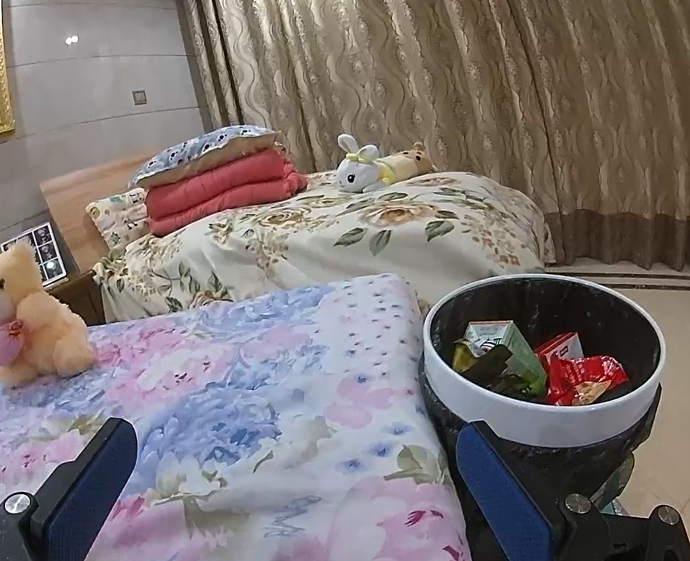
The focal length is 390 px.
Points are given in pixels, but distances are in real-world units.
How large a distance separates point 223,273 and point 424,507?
0.928m

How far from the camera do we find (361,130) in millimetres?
1887

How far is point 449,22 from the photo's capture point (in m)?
1.489

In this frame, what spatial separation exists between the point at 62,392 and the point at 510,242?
80.1cm

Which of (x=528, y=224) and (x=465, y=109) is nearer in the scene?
(x=528, y=224)

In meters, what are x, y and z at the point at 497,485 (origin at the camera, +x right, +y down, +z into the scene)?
(0.040, 0.049, 0.081)

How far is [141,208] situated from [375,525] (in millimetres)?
1724

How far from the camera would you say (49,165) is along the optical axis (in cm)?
132.3

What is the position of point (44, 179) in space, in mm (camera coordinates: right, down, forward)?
(-1329, -497, 1304)

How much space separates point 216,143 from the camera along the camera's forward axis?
4.138 feet

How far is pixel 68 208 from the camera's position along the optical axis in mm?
1305

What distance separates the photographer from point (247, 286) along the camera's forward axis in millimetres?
973

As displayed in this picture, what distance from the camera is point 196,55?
6.778 ft

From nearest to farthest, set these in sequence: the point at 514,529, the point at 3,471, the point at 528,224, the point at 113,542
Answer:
the point at 514,529
the point at 113,542
the point at 3,471
the point at 528,224

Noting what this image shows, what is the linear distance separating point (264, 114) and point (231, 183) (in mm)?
969

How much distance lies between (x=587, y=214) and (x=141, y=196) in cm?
210.7

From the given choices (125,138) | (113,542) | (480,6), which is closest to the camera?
(113,542)

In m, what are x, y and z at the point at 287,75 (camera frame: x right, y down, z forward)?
(-0.282, -1.134, 1.891)

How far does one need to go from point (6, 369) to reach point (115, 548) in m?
0.406

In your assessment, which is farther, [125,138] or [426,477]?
[125,138]

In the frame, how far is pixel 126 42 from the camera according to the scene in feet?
5.423

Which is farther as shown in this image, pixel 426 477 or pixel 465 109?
pixel 465 109

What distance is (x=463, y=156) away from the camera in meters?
1.735
